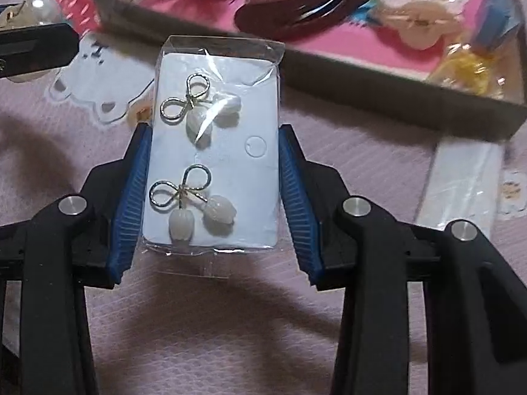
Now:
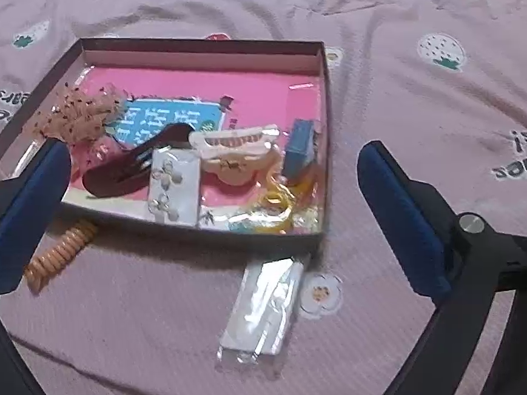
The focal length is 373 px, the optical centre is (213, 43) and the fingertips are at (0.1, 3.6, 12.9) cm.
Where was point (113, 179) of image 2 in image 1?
[272, 22]
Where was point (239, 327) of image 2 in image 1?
[436, 214]
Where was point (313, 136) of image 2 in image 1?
[511, 3]
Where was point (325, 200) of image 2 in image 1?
[523, 75]
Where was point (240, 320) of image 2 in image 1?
[435, 207]
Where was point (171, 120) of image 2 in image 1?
out of view
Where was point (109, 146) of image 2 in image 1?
out of view
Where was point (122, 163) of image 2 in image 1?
[285, 3]
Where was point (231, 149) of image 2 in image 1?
[422, 2]
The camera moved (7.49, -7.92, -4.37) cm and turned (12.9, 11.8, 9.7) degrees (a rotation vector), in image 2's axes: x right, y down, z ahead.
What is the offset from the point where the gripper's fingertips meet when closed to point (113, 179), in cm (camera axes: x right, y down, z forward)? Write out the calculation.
Same point in image 1: (272, 22)
Lens distortion: too large to triangulate
Estimated depth: about 29.1 cm
Right of the camera: about -8.4 cm
Down from the camera: about 11.4 cm
From the fingertips = (right, down, depth) - fingertips = (-8.4, 11.4, 29.1) - (0.1, 3.6, 12.9) = (-8.5, 7.8, 16.2) cm
If I closed now, would that point be between the fingertips? no
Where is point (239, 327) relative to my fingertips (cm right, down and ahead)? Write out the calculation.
Same point in image 1: (436, 214)
Lens distortion: too large to triangulate
Estimated depth: about 18.3 cm
Right of the camera: about 1.6 cm
Down from the camera: about 17.8 cm
From the fingertips = (right, down, depth) - fingertips = (1.6, 17.8, 18.3) - (0.1, 3.6, 12.9) = (1.5, 14.2, 5.4) cm
If I closed now, would that point be between the fingertips? no
